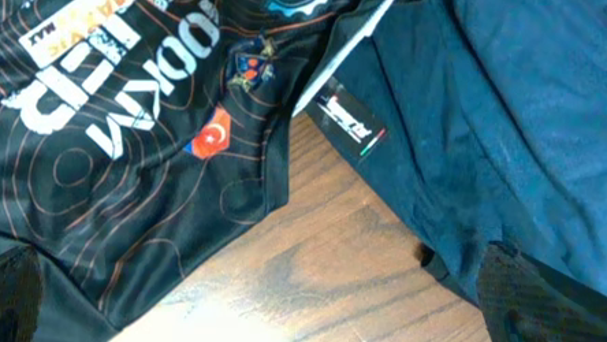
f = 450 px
Give the straight-line distance between the navy garment near (588, 53) and the tool tip. Measure in m. Answer: 0.263 metres
